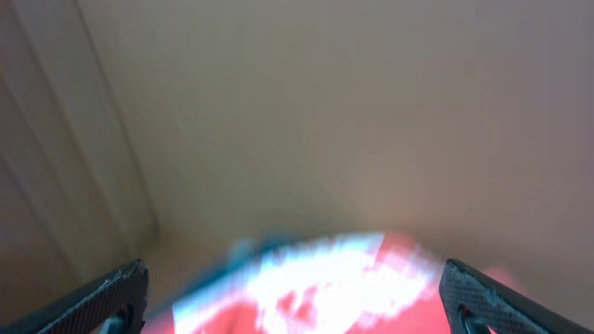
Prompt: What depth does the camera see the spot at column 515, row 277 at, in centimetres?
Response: 22.1 centimetres or so.

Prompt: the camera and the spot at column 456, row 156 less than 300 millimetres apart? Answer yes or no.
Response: yes

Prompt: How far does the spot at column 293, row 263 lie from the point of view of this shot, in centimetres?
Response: Estimated at 19.0 centimetres.

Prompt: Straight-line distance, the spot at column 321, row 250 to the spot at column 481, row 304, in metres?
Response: I'd say 0.131 metres.

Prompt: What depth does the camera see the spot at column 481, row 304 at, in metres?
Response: 0.075 metres, roughly.

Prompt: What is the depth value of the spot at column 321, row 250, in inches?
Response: It's 7.9 inches away.

